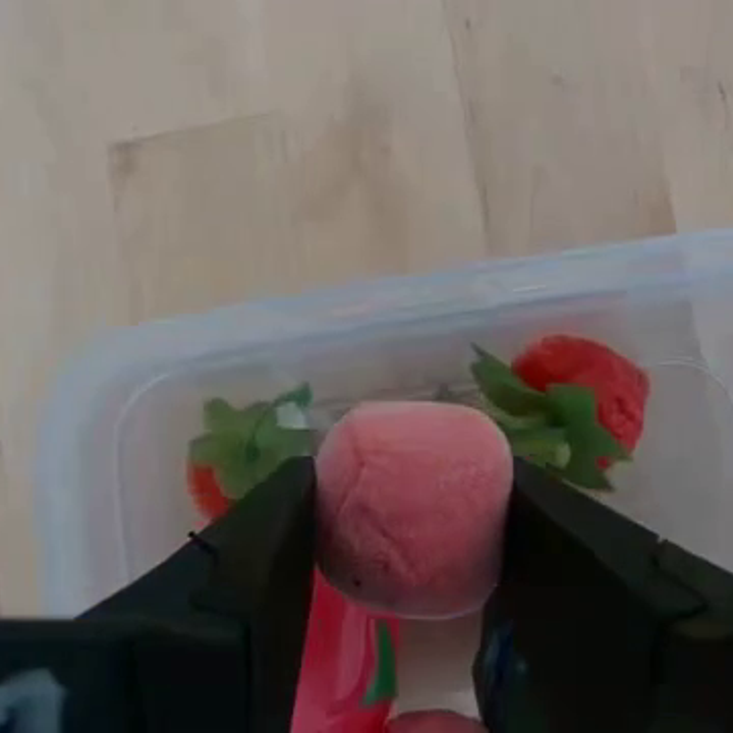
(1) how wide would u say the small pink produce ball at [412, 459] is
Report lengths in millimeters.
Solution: 26
